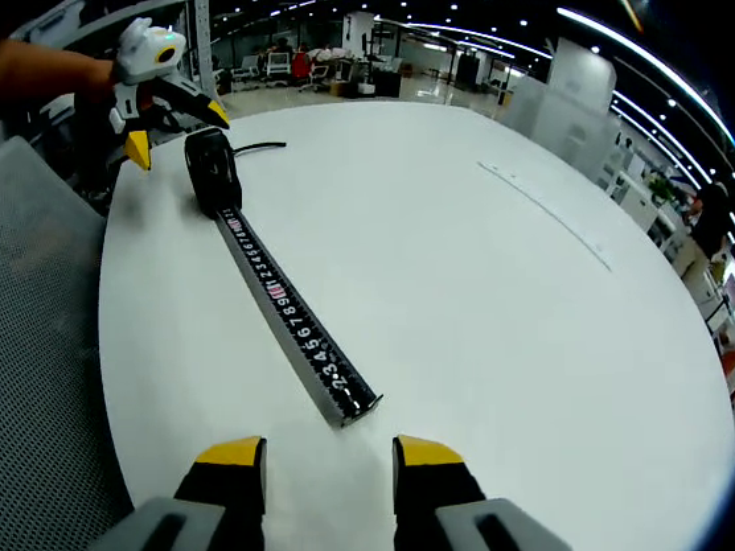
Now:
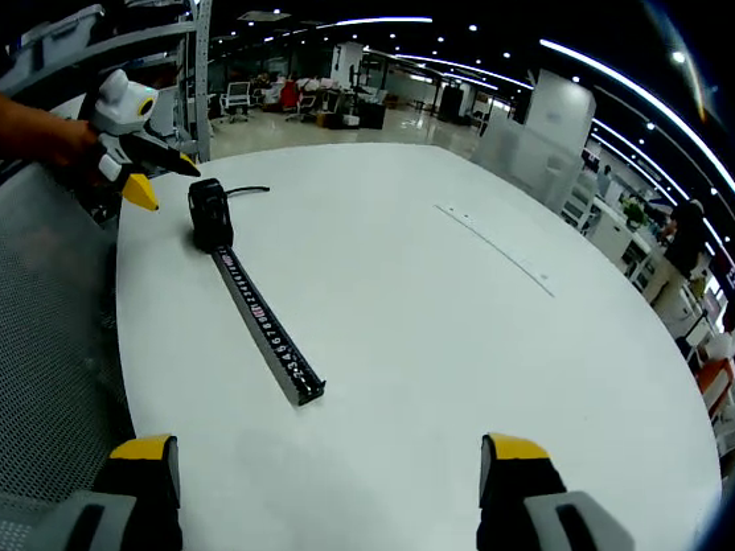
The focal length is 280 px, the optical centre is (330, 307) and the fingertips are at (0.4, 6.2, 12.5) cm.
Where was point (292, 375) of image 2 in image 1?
[331, 385]
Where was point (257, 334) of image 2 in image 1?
[274, 322]
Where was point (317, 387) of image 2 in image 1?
[368, 402]
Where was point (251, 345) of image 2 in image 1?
[267, 334]
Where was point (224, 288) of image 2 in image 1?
[230, 261]
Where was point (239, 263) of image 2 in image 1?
[250, 228]
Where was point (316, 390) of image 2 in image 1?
[367, 406]
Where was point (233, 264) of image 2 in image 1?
[242, 230]
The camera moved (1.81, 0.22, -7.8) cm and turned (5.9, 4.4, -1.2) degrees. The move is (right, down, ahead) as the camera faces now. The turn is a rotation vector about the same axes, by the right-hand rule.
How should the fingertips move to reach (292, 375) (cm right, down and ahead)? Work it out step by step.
In image 1: (331, 385)
Lens distortion: small
With the camera's turn undone = (331, 385) rotated by (-5.9, -4.4, 1.2) degrees = (307, 417)
Shift in y = 417 − 375 = 42 px
Pixels from centre = 417 − 307 = 110 px
Depth = (focal length × move down − pixels from centre × move ahead) / shift = (280 × 0.22 − 110 × (-7.8)) / 42 = (61.6 − (-858)) / 42 = 919.6 / 42 = 21.9 cm
Right of the camera ≈ -3.1 cm
Down from the camera ≈ 5.5 cm
From the fingertips = (right, down, depth) − fingertips = (-3.1, 5.5, 21.9) − (0.4, 6.2, 12.5) = (-3.5, -0.7, 9.4) cm
Is that point where the fingertips would close? no
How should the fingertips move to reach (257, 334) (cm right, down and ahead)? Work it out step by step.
In image 1: (274, 322)
Lens distortion: small
With the camera's turn undone = (274, 322) rotated by (-5.9, -4.4, 1.2) degrees = (250, 350)
Shift in y = 350 − 334 = 16 px
Pixels from centre = 350 − 307 = 43 px
Depth = (focal length × move down − pixels from centre × move ahead) / shift = (280 × 0.22 − 43 × (-7.8)) / 16 = (61.6 − (-335.4)) / 16 = 397 / 16 = 24.8 cm
Right of the camera ≈ -6.7 cm
Down from the camera ≈ 2.5 cm
From the fingertips = (right, down, depth) − fingertips = (-6.7, 2.5, 24.8) − (0.4, 6.2, 12.5) = (-7.1, -3.7, 12.3) cm
Is that point where the fingertips would close? no
